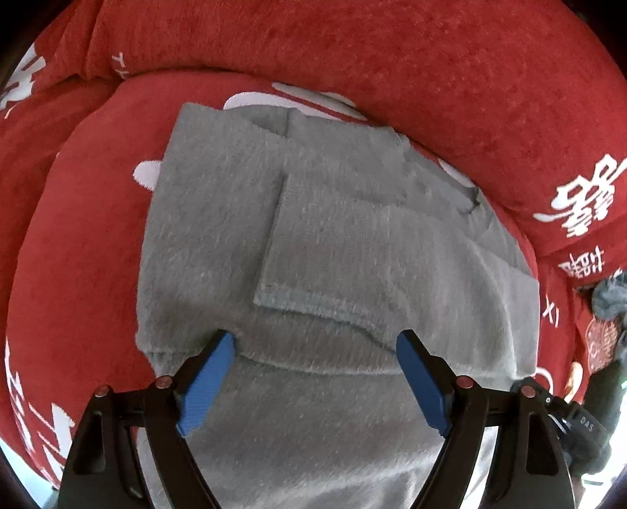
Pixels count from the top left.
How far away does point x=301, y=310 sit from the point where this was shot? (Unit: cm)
12.4 cm.
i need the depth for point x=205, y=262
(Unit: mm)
116 mm.
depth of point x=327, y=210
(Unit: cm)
14.2 cm.
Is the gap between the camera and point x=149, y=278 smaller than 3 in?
No.
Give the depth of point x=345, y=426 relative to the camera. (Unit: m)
0.121 m.
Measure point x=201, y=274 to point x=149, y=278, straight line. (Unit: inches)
1.2 in.
